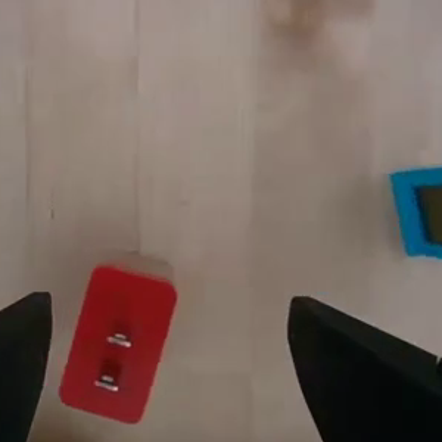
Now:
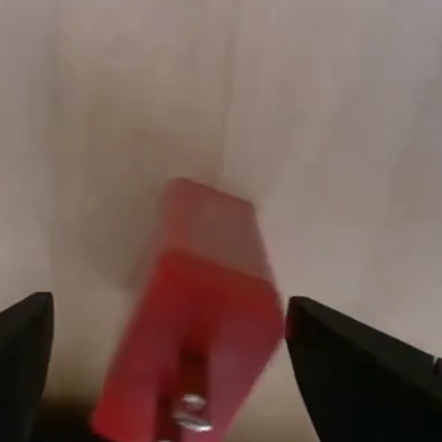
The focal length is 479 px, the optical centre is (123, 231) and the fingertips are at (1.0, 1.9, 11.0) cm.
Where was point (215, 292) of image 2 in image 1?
[131, 286]
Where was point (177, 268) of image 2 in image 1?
[107, 276]
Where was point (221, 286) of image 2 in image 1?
[135, 283]
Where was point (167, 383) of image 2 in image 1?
[106, 352]
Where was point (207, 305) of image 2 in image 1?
[128, 299]
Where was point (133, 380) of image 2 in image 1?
[86, 356]
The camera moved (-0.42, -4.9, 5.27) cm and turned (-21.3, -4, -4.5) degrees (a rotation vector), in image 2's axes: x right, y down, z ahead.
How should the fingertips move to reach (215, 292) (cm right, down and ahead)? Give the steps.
Same point in image 1: (131, 286)
Lens distortion: small
Without the rotation = (131, 286) rotated by (21.3, 4, 4.5) degrees = (168, 107)
Disparity in y = 107 - 292 = -185 px
Pixels from centre = 107 - 231 = -124 px
Depth = (focal length * move down - pixels from centre * move ahead) / disparity = (479 * (-4.9) - (-124) * 5.27) / (-185) = (-2347.1 - (-653.48)) / (-185) = -1693.62 / (-185) = 9.2 cm
Right of the camera = (x - centre x) * depth / focal length = (215 - 123) * 9.2 / 479 = 1.8 cm
Down from the camera = (y - centre y) * depth / focal length = (292 - 231) * 9.2 / 479 = 1.2 cm
From the fingertips = (right, down, depth) - fingertips = (1.8, 1.2, 9.2) - (1.0, 1.9, 11.0) = (0.8, -0.7, -1.8) cm
Between the fingers? maybe
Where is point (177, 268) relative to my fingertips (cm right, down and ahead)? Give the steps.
Same point in image 1: (107, 276)
Lens distortion: small
Without the rotation = (107, 276) rotated by (21.3, 4, 4.5) degrees = (144, 94)
Disparity in y = 94 - 268 = -174 px
Pixels from centre = 94 - 231 = -137 px
Depth = (focal length * move down - pixels from centre * move ahead) / disparity = (479 * (-4.9) - (-137) * 5.27) / (-174) = (-2347.1 - (-721.99)) / (-174) = -1625.11 / (-174) = 9.3 cm
Right of the camera = (x - centre x) * depth / focal length = (177 - 123) * 9.3 / 479 = 1.0 cm
Down from the camera = (y - centre y) * depth / focal length = (268 - 231) * 9.3 / 479 = 0.7 cm
From the fingertips = (right, down, depth) - fingertips = (1.0, 0.7, 9.3) - (1.0, 1.9, 11.0) = (0.0, -1.2, -1.7) cm
Between the fingers? maybe
